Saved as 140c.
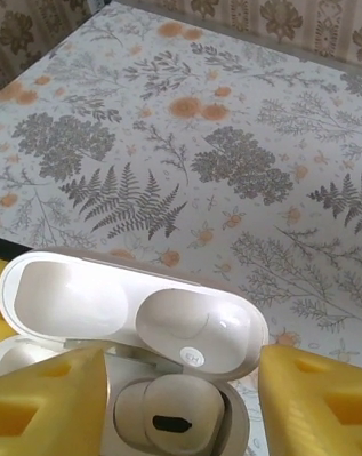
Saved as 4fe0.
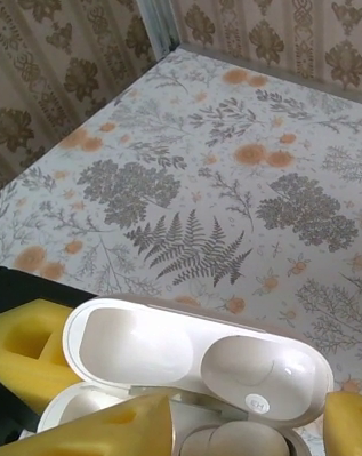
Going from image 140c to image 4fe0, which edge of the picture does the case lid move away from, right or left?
left
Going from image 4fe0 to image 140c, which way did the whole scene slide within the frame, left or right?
left
